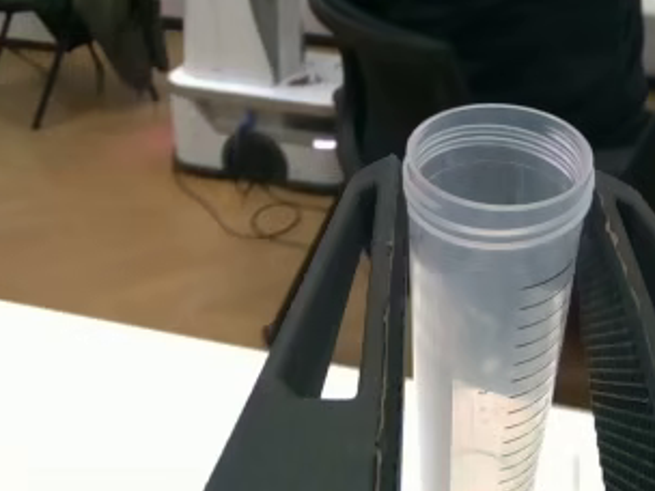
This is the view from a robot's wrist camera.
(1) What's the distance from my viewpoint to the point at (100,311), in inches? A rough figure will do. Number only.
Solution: 64
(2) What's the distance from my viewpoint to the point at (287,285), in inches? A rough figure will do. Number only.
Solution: 67
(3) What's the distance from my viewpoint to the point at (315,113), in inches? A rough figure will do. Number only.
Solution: 77
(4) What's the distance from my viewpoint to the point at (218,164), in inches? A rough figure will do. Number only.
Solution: 84
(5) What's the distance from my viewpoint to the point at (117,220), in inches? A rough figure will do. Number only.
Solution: 77
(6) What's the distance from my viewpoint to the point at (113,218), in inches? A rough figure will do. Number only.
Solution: 77
